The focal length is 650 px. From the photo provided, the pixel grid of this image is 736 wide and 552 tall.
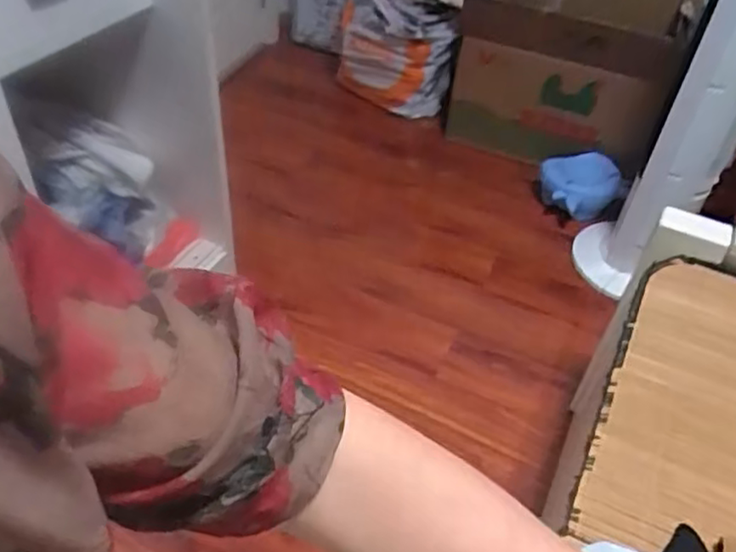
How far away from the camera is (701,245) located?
927 millimetres

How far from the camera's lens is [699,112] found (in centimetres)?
123.3

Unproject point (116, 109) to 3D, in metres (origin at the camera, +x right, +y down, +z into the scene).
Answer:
(-0.507, -0.337, 1.322)

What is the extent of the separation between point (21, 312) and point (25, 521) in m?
0.07

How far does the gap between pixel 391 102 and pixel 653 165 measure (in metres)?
0.88

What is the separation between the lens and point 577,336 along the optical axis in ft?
4.55

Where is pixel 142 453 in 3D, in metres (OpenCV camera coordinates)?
(-0.085, 0.067, 0.247)

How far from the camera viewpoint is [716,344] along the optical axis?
2.786ft

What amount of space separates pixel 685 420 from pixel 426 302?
714 millimetres

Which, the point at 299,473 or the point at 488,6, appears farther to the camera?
the point at 488,6

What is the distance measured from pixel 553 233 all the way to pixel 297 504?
4.724 feet

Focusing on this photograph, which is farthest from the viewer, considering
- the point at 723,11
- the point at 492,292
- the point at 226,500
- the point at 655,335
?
the point at 492,292

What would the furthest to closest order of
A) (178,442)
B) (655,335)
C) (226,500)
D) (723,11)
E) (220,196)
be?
1. (220,196)
2. (723,11)
3. (655,335)
4. (226,500)
5. (178,442)

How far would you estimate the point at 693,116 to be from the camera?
1233 mm

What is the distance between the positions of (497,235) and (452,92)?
441mm

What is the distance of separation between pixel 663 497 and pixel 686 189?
824 mm

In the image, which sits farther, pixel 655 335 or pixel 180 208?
pixel 180 208

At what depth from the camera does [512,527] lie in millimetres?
314

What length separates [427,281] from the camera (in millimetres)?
1467

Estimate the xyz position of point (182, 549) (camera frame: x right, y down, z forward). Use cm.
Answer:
(-29.0, 42.8, 102.3)

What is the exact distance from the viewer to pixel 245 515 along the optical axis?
30.7cm

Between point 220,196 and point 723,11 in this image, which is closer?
point 723,11

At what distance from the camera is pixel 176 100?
125.9 centimetres
